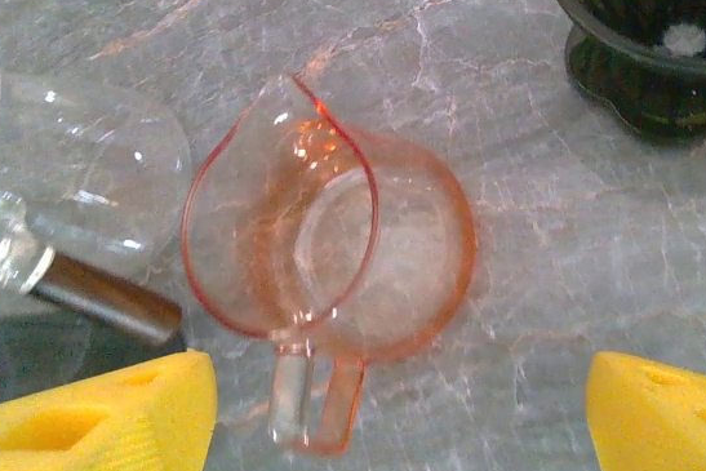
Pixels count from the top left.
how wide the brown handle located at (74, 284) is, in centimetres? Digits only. 1.9
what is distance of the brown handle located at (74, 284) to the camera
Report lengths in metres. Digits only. 0.204
